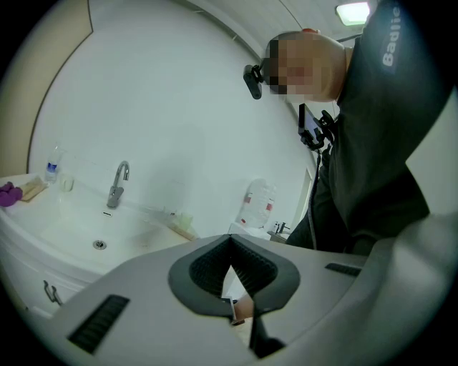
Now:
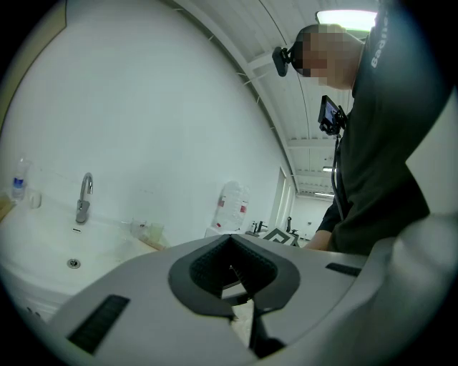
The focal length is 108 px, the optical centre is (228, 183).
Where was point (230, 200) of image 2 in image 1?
[256, 197]
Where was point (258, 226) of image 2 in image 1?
[280, 227]
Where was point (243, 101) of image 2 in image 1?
[270, 99]
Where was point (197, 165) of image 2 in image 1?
[227, 161]
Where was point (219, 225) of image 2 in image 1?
[244, 221]
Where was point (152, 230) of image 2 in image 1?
[181, 219]
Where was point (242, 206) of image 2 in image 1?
[269, 204]
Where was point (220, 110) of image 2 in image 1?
[248, 108]
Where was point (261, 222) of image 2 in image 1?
[284, 224]
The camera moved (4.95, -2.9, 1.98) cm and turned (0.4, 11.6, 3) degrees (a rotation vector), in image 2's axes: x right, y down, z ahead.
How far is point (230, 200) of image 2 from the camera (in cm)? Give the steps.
Match in image 1: (256, 197)
Lens distortion: small
Without the rotation = (256, 197) rotated by (-0.4, -11.6, -3) degrees = (234, 196)
Disparity in x = 234 − 230 = 4 px, too small to triangulate
Estimated depth ≈ 94.8 cm
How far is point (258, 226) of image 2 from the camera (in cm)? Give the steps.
Match in image 1: (280, 227)
Lens distortion: too large to triangulate
Estimated depth ≈ 174.7 cm
